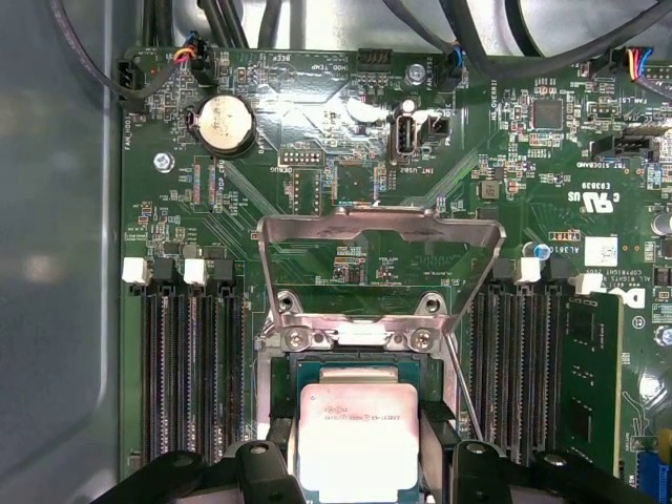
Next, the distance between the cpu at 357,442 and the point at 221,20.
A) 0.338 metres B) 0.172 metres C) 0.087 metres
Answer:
B
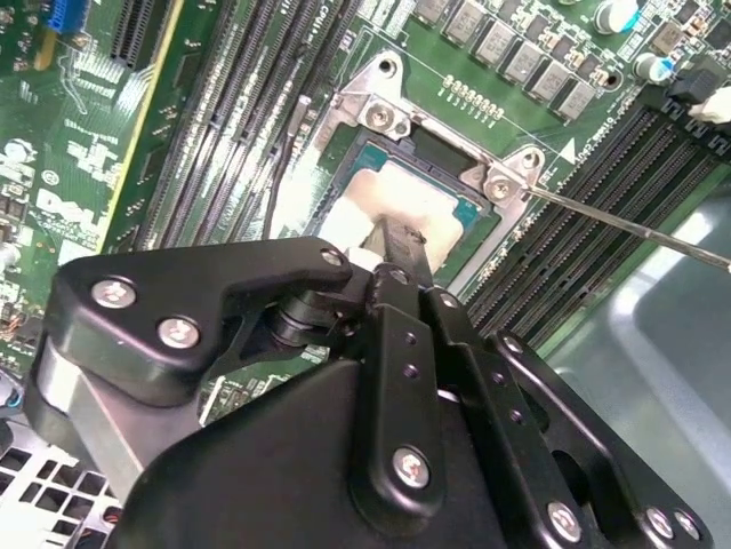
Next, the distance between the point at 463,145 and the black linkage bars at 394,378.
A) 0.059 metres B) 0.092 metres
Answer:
B
